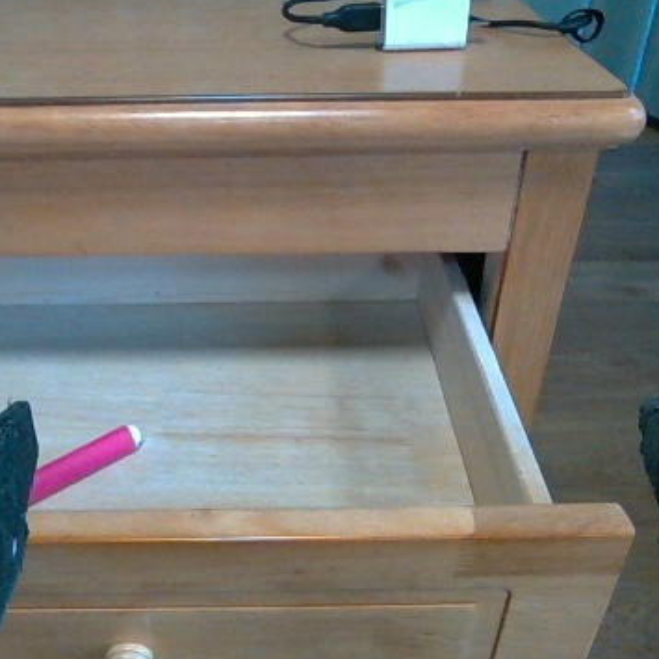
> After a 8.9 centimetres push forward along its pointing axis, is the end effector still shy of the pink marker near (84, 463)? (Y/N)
Y
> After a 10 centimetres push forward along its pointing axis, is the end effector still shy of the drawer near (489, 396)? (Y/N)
Y
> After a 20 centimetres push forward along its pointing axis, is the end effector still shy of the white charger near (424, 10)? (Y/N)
Y
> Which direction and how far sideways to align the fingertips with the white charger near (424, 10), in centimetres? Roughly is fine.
right: 8 centimetres
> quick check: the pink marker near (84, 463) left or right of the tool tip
left
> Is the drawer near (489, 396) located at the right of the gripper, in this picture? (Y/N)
Y
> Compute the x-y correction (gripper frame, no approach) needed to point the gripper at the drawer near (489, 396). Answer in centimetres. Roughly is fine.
right: 10 centimetres, then down: 17 centimetres
